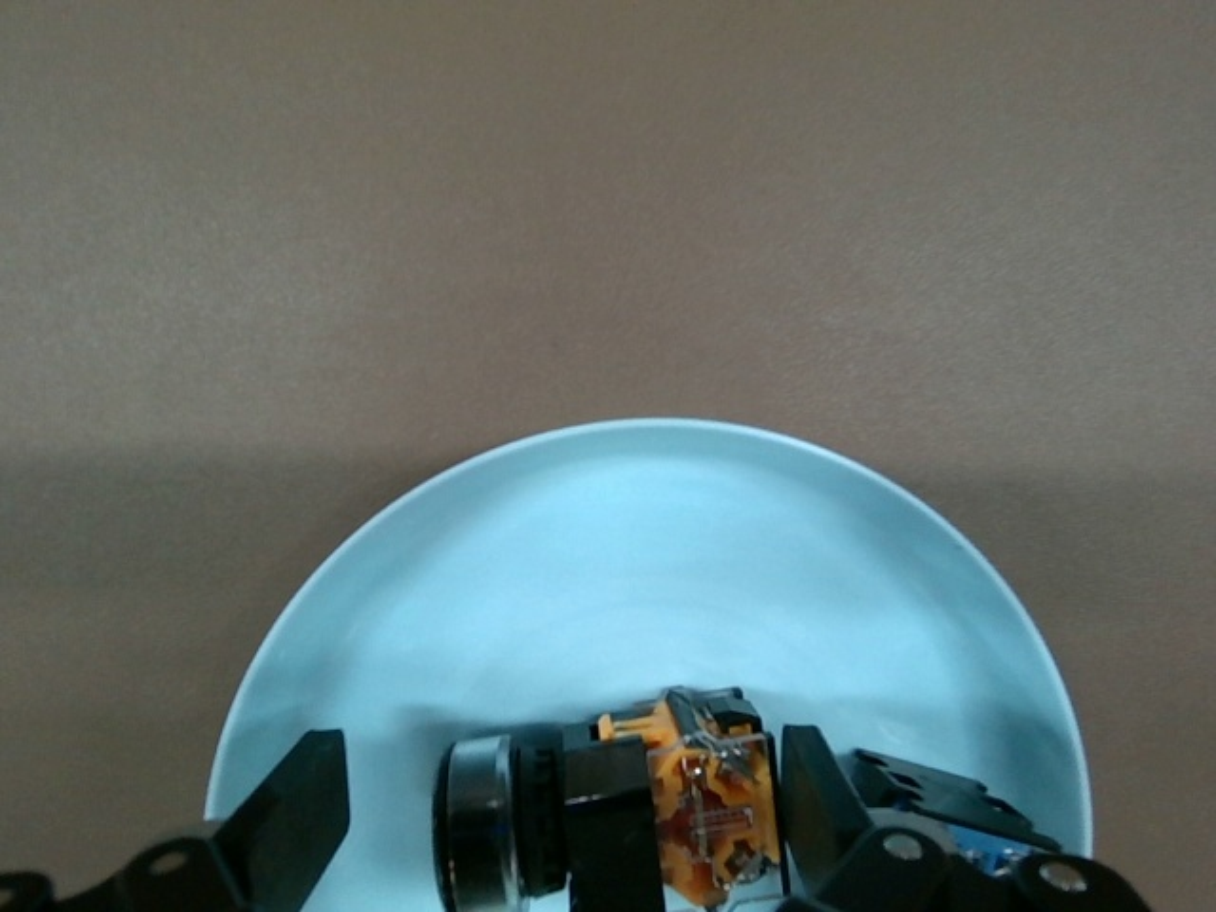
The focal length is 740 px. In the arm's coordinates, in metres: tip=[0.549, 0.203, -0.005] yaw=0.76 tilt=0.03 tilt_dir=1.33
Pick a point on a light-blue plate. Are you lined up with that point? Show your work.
Light-blue plate: pixel (648, 572)
Going straight down, the gripper lands at: (568, 742)
Gap right in the image ≈ 0.018 m
Gap up in the image ≈ 0.037 m
Image right, in the arm's axes = (cos(yaw), sin(yaw)) = (cos(0.76), sin(0.76)) = (0.725, 0.689)
Image up, in the arm's axes = (-sin(yaw), cos(yaw)) = (-0.689, 0.725)
Move = gap right · image right + gap up · image up = 0.018 · (0.725, 0.689) + 0.037 · (-0.689, 0.725) = (-0.012, 0.039) m
Target = tip + move = (0.549, 0.203) + (-0.012, 0.039) = (0.537, 0.242) m
Distance to move = √((-0.012)² + 0.039²) = 0.041 m
Lined up (within 0.02 m)? 0.041 ≥ 0.02, so no
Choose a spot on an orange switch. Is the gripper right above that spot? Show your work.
Orange switch: pixel (608, 819)
Going straight down, the gripper lands at: (568, 742)
Gap right in the image ≈ 0.008 m
Gap up in the image ≈ 0.002 m
Image right, in the arm's axes = (cos(yaw), sin(yaw)) = (cos(0.76), sin(0.76)) = (0.725, 0.689)
Image up, in the arm's axes = (-sin(yaw), cos(yaw)) = (-0.689, 0.725)
Move = gap right · image right + gap up · image up = 0.008 · (0.725, 0.689) + 0.002 · (-0.689, 0.725) = (0.004, 0.007) m
Target = tip + move = (0.549, 0.203) + (0.004, 0.007) = (0.553, 0.210) m
Distance to move = √(0.004² + 0.007²) = 0.008 m
Lined up (within 0.02 m)? 0.008 < 0.02, so yes
